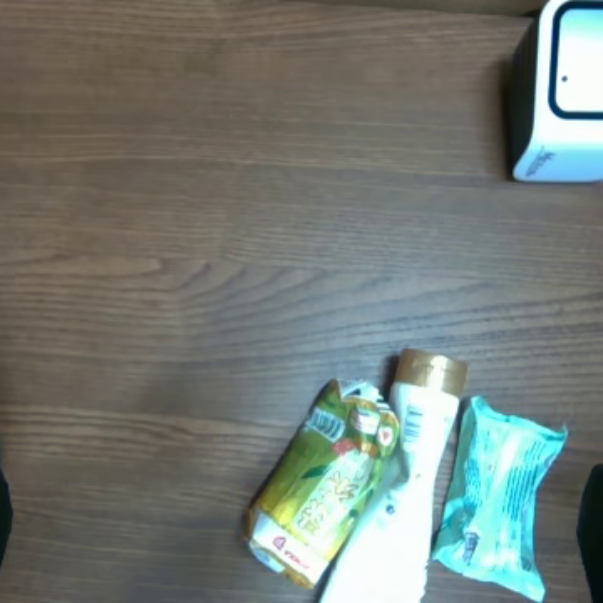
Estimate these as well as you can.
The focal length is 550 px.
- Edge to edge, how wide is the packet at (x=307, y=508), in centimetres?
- Roughly 6.3 cm.
